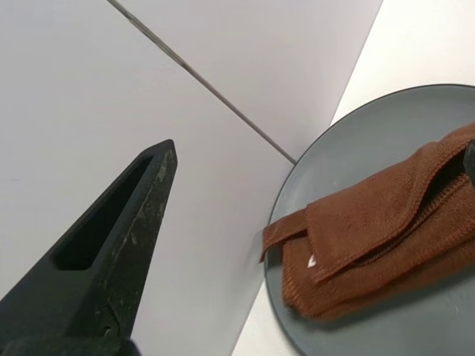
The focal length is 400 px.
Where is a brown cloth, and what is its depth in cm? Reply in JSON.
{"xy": [390, 233], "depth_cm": 24.8}
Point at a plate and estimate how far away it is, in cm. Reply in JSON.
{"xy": [455, 325], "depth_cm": 23.9}
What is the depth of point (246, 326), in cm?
34.9
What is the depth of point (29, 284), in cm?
6.9
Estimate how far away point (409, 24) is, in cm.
41.1
